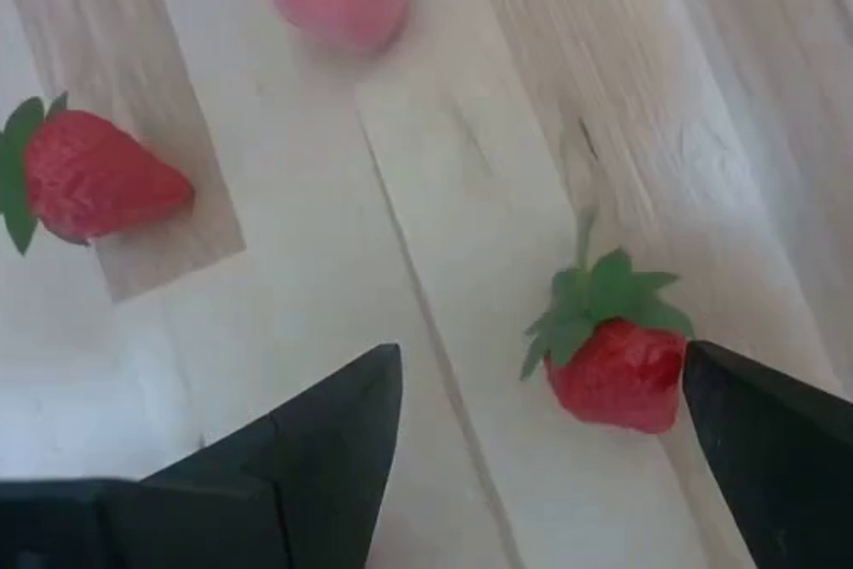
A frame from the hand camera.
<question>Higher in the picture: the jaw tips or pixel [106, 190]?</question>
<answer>pixel [106, 190]</answer>
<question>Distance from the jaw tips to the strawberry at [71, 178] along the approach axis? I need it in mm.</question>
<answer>38</answer>
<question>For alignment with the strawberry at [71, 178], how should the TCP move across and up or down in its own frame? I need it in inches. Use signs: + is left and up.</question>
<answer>4.5, 1.2</answer>
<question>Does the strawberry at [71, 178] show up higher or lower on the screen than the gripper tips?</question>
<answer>higher</answer>
